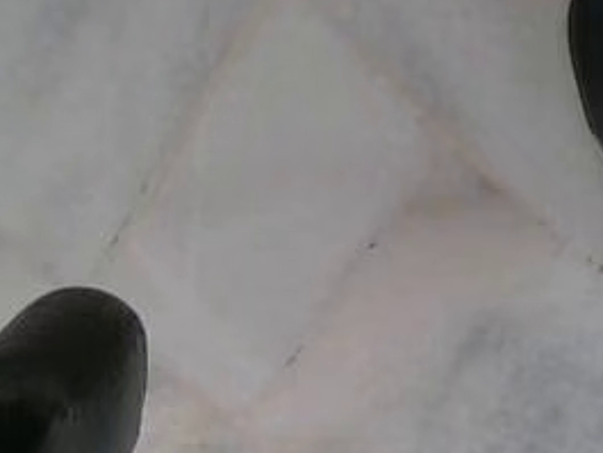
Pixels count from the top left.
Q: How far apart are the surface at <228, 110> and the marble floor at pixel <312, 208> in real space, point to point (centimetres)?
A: approximately 8.2 cm
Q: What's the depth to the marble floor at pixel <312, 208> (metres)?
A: approximately 0.592 m
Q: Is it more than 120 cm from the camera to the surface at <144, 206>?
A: no
